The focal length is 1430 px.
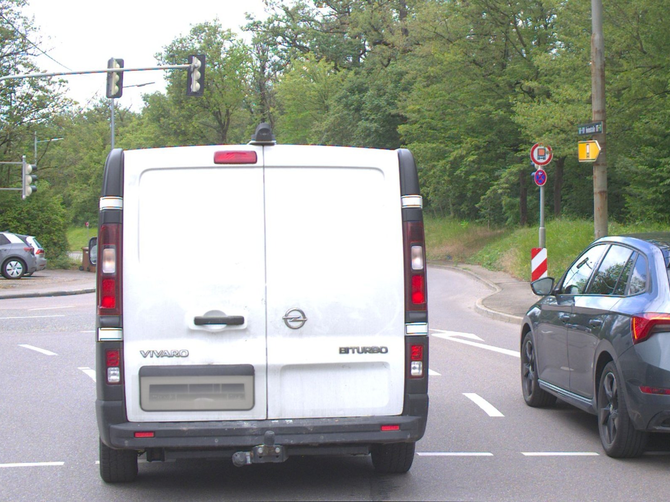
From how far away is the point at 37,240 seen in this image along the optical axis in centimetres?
4587

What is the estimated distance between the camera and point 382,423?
295 inches

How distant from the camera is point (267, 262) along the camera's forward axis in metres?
7.44

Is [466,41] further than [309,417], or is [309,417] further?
[466,41]

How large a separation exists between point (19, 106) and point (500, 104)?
18.6 m

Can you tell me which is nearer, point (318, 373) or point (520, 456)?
point (318, 373)

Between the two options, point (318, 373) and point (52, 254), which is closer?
point (318, 373)

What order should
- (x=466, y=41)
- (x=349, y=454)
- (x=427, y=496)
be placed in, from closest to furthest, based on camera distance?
1. (x=349, y=454)
2. (x=427, y=496)
3. (x=466, y=41)

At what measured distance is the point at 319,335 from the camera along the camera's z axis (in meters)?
7.44

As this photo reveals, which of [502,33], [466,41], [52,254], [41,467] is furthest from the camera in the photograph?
[502,33]

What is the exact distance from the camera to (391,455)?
741 centimetres

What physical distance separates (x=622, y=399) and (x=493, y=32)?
158ft

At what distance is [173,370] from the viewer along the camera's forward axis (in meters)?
7.41

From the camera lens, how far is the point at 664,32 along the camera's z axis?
3224 centimetres

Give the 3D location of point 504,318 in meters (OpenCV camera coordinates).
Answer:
(2.78, 1.11, 23.49)

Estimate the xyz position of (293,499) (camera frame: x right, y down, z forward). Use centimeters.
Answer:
(-23, 136, 792)

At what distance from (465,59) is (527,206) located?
12041 millimetres

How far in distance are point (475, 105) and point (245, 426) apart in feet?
166

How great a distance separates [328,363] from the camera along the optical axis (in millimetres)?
7472

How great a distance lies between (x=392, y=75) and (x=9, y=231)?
103ft

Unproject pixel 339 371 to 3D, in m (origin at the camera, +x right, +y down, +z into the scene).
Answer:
(0.03, 0.62, 7.47)

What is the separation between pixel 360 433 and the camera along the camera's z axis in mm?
7476

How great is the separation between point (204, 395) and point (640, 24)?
26.9 m
